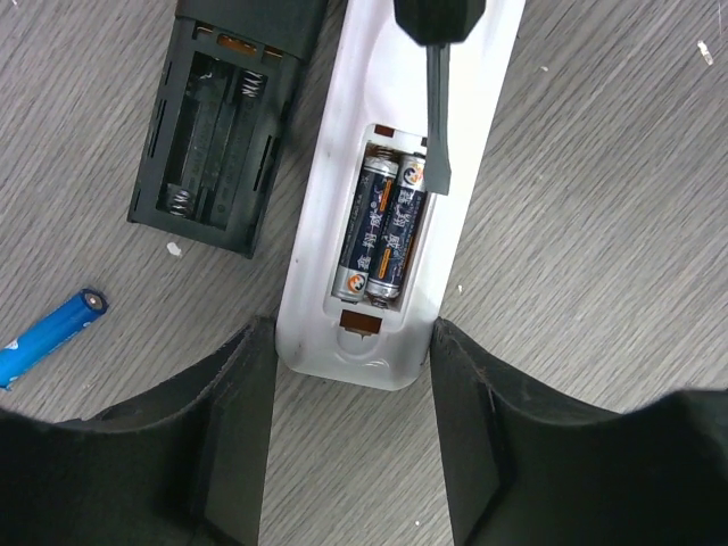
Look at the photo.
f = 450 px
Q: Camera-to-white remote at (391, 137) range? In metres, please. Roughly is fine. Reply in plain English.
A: Around 0.13m.
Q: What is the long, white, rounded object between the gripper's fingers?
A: It is a white remote control with its battery cover off.
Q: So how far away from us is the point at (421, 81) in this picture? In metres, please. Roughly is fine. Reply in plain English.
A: I'd estimate 0.12m.
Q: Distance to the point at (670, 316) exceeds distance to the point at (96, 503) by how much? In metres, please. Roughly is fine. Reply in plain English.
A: Roughly 0.11m farther from the camera.
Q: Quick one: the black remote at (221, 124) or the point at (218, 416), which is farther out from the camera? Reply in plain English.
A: The black remote at (221, 124).
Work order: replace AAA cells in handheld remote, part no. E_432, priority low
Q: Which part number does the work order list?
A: E_432
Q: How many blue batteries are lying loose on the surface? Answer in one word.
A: One
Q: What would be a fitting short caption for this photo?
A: Remotes with open battery compartments
